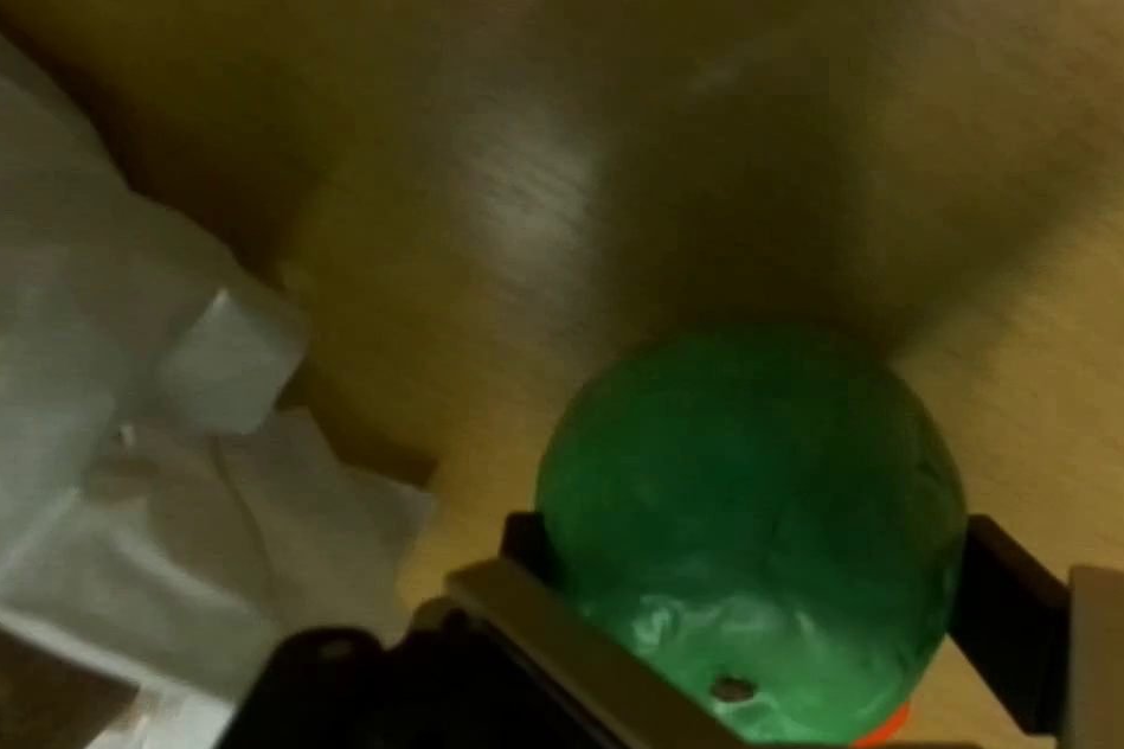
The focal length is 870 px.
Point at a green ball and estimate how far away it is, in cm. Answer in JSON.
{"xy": [747, 498], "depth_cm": 12.5}
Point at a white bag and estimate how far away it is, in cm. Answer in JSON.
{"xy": [15, 296], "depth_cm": 12.3}
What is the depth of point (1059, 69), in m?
0.153
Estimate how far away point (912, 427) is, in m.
0.140
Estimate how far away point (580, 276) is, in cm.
19.6
